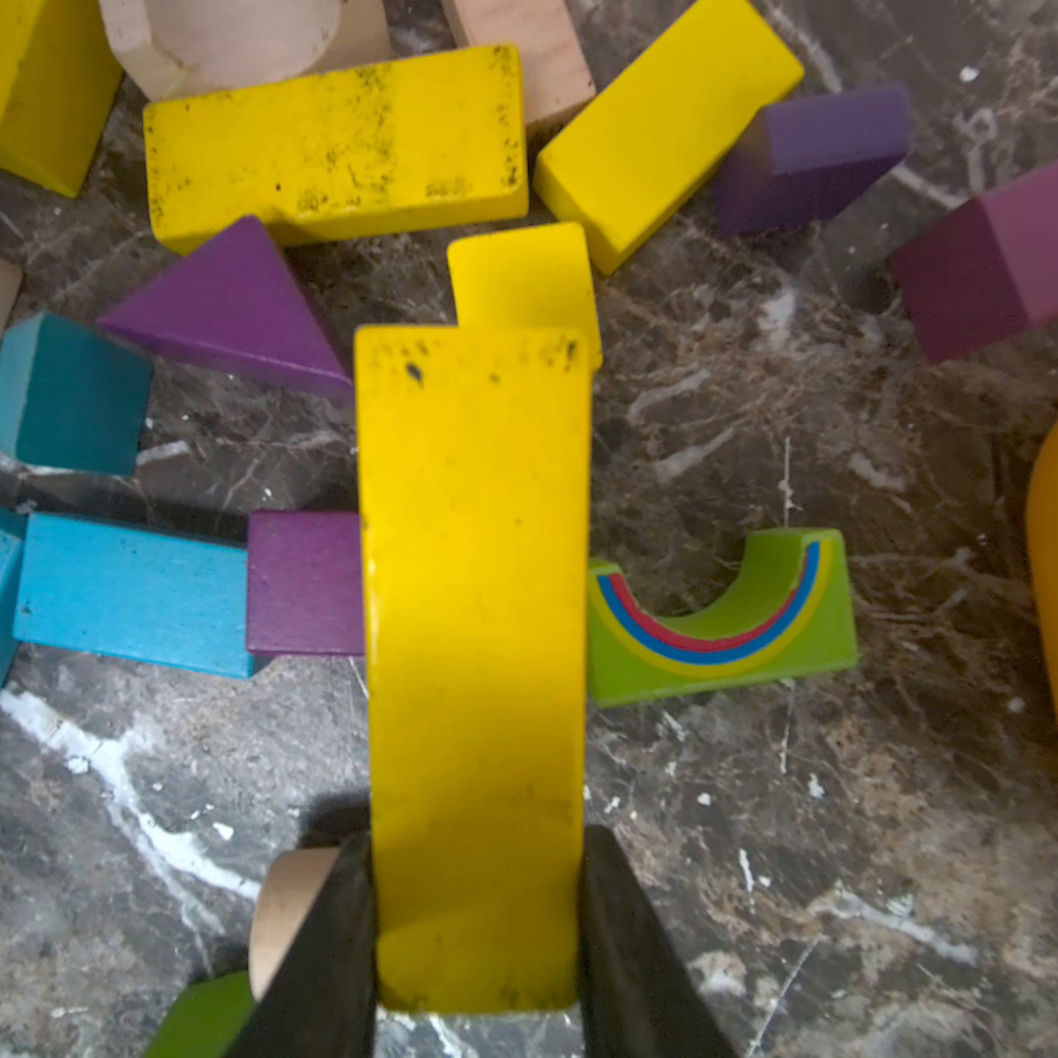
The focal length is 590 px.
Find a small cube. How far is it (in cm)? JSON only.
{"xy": [66, 409], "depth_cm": 12.8}
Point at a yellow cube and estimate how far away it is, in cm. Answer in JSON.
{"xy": [637, 152], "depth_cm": 14.2}
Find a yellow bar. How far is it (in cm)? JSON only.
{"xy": [473, 398], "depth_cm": 7.3}
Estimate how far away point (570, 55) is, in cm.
14.2
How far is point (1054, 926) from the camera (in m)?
0.158
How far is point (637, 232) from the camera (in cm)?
14.2
